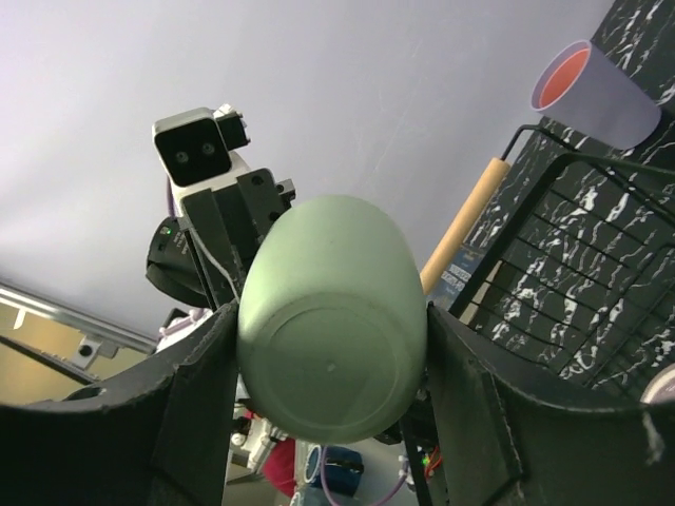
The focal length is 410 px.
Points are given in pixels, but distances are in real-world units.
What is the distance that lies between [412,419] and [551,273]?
0.882 feet

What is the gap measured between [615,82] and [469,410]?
0.503 metres

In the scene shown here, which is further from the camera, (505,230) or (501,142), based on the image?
(501,142)

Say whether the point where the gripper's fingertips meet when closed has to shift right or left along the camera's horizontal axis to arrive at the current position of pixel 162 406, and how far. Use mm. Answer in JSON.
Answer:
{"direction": "left", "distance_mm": 30}

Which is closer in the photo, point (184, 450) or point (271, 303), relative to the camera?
point (184, 450)

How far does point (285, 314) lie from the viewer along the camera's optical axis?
0.359 ft

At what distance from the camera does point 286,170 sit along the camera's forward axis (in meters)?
0.772

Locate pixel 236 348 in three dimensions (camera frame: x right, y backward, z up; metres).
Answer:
(-0.030, -0.120, -0.026)

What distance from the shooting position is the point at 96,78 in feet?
2.300

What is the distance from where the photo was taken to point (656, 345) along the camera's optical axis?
1.222 feet

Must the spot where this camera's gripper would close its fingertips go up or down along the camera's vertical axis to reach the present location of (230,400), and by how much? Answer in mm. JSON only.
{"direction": "down", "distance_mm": 21}

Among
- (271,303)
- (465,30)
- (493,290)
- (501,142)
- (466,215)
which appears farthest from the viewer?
(501,142)

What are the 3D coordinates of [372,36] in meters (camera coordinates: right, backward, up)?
(0.053, -0.699, 0.377)

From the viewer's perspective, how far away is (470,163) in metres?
0.781

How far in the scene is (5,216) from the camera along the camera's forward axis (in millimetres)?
779

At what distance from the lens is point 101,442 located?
5.6 centimetres

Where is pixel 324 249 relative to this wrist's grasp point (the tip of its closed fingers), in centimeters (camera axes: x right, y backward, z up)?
(-0.3, 2.6, 2.2)

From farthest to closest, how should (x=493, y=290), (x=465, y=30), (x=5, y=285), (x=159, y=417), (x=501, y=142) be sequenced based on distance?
(x=5, y=285)
(x=501, y=142)
(x=465, y=30)
(x=493, y=290)
(x=159, y=417)

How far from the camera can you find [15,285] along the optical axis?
2.717 ft

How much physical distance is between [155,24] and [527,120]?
67.0 centimetres

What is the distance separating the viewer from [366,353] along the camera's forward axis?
11.2 centimetres

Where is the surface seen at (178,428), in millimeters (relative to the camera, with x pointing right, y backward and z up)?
(-32, -80, -33)

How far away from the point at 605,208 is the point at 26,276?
1015 mm

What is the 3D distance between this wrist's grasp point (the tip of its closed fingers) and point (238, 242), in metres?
0.131

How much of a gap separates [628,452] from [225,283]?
0.225m

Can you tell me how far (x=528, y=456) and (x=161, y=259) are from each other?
32.9 centimetres

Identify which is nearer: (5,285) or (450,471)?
(450,471)
